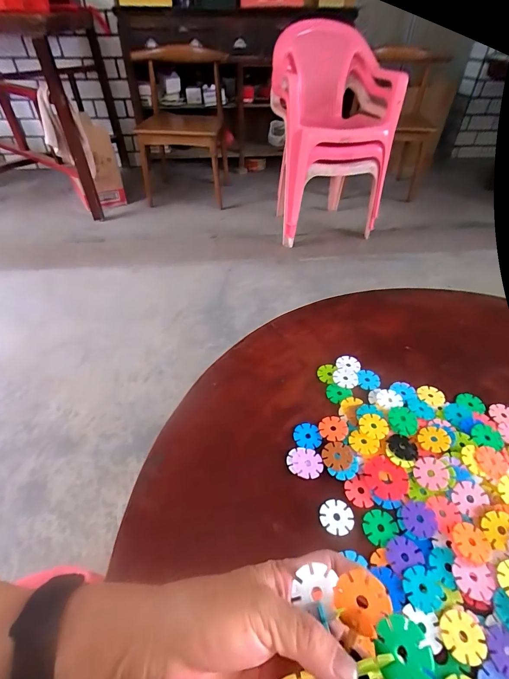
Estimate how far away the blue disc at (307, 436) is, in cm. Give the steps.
Edges: (292, 437), (321, 437)
True size ≈ 3.3 cm
Size in the image = 321 - 292 = 29 px
Focal length ≈ 340 px
Distance from the camera = focal length × true size / size in the image = 340 × 3.3 / 29 = 38.7 cm
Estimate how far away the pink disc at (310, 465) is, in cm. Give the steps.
Edges: (307, 449), (307, 479)
True size ≈ 3.2 cm
Size in the image = 479 - 449 = 30 px
Distance from the camera = focal length × true size / size in the image = 340 × 3.2 / 30 = 36.3 cm
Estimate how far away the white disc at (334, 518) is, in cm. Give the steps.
Edges: (337, 499), (337, 536)
True size ≈ 3.5 cm
Size in the image = 536 - 499 = 37 px
Distance from the camera = focal length × true size / size in the image = 340 × 3.5 / 37 = 32.2 cm
